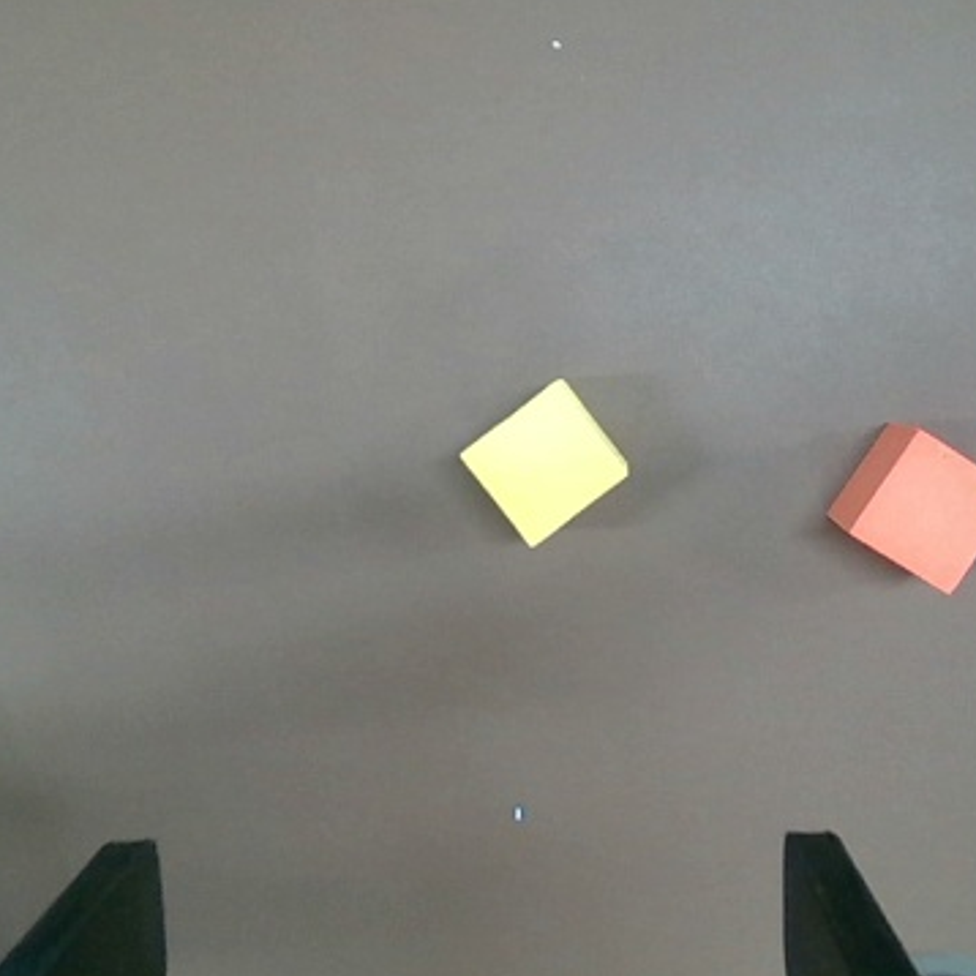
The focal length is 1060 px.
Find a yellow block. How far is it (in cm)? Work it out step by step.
Position in the image: (546, 464)
Edge pixels: (496, 501), (596, 425)
Span in the image = sqrt((596 - 496)^2 + (501 - 425)^2) = 126 px
Real span: about 6.3 cm
Depth = focal length * real span / span in the image = 1060 * 6.3 / 126 = 53.0 cm
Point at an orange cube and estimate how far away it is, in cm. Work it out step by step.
Position in the image: (914, 500)
Edge pixels: (886, 558), (956, 453)
Span in the image = sqrt((956 - 886)^2 + (558 - 453)^2) = 126 px
Real span: about 6.2 cm
Depth = focal length * real span / span in the image = 1060 * 6.2 / 126 = 52.2 cm
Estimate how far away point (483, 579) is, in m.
0.60
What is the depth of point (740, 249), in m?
0.57
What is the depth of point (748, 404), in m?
0.58
